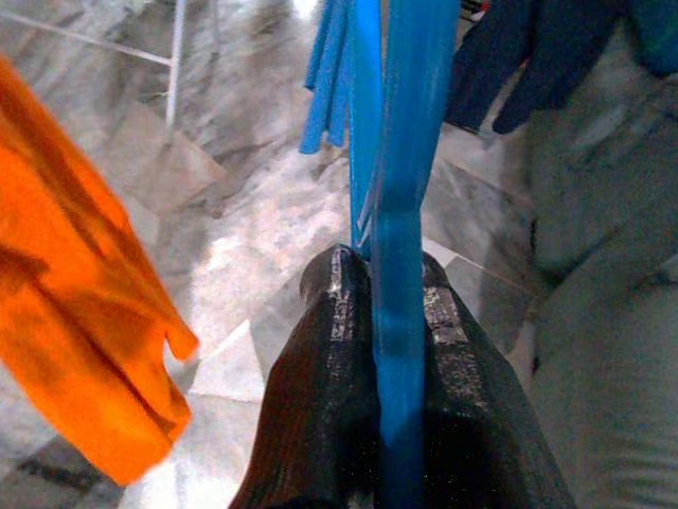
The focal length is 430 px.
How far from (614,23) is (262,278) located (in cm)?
83.9

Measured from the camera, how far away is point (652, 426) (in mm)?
519

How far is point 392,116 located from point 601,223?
941mm

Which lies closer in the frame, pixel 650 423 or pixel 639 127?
pixel 650 423

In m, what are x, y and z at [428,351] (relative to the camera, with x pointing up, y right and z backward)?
(-0.015, 0.013, -0.063)

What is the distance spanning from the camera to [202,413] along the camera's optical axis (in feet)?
2.476

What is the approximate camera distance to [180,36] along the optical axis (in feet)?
3.060

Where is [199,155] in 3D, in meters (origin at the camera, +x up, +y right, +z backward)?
(0.230, -0.336, -1.033)

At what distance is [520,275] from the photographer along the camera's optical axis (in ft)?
3.424

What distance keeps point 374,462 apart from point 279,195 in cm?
98.9

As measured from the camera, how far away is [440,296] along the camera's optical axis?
0.232ft

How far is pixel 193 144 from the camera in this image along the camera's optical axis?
3.430 feet

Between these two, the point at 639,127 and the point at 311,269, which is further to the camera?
the point at 639,127

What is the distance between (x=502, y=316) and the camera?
968 mm

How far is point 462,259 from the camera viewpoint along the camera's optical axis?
3.384 feet

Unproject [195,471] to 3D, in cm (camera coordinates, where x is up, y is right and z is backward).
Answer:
(-36.6, -23.9, -71.0)

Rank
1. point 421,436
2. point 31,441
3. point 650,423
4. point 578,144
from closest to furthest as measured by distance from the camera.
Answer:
point 421,436
point 650,423
point 31,441
point 578,144

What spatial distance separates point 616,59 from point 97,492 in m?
1.274

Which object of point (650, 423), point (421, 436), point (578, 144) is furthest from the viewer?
point (578, 144)

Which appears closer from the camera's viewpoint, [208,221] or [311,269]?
[311,269]

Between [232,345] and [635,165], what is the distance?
83.8 cm

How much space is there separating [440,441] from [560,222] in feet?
3.393

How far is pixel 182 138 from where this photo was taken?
3.437 feet
